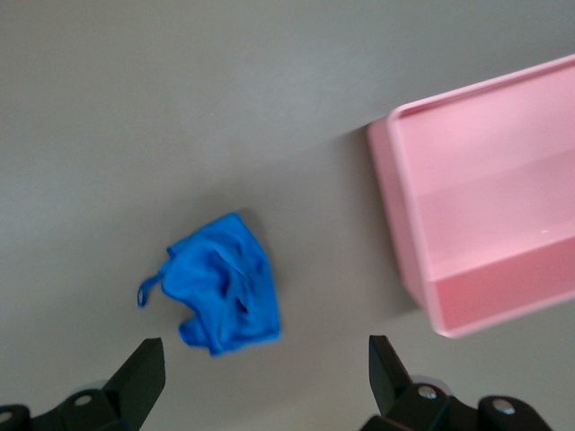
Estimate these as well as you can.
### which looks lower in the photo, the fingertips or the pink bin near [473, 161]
The fingertips are lower in the photo.

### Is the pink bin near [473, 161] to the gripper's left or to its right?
Hmm, right.

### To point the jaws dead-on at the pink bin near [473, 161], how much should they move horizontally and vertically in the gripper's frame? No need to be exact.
The gripper should go 0.24 meters right and 0.10 meters up.

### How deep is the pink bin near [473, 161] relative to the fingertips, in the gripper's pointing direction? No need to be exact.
0.28 meters more.

